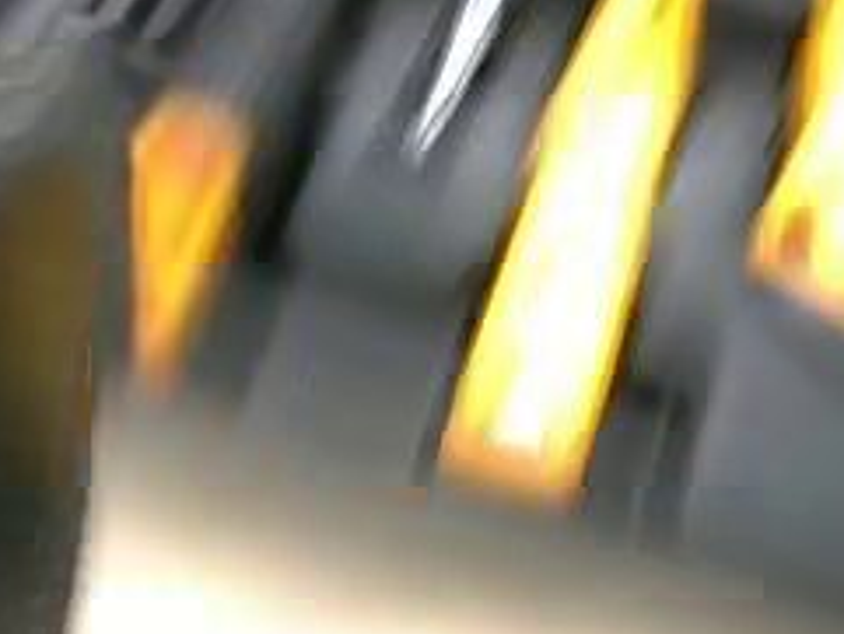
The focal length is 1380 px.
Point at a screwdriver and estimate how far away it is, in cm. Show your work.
Location: (558, 309)
Endpoints: (536, 144), (660, 181)
Apparent size = sqrt((660 - 536)^2 + (181 - 144)^2) = 129 px
Actual size: about 2.0 cm
Distance from the camera = focal length * actual size / apparent size = 1380 * 2.0 / 129 = 21.4 cm
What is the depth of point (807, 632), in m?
0.180
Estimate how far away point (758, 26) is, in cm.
24.1
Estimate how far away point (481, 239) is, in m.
0.201
